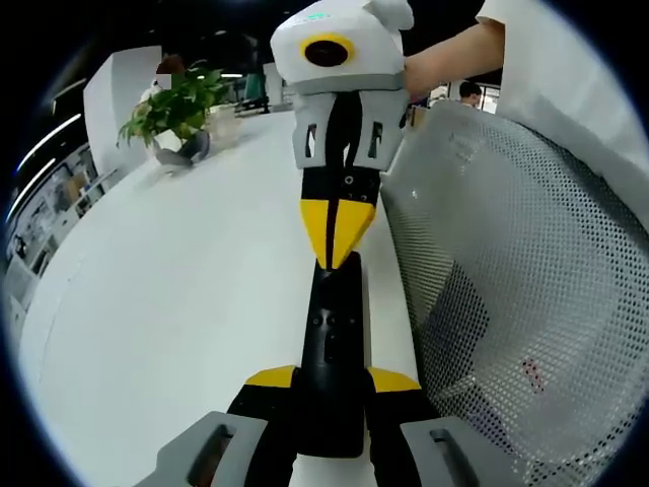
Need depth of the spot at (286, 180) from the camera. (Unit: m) 0.321 m
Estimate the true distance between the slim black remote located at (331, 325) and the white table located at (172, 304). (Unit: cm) 15.2 cm
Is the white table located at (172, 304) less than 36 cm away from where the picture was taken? yes
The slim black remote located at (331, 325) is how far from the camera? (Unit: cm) 13.2 cm
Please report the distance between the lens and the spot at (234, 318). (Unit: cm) 15.2 cm
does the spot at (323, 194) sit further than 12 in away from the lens no
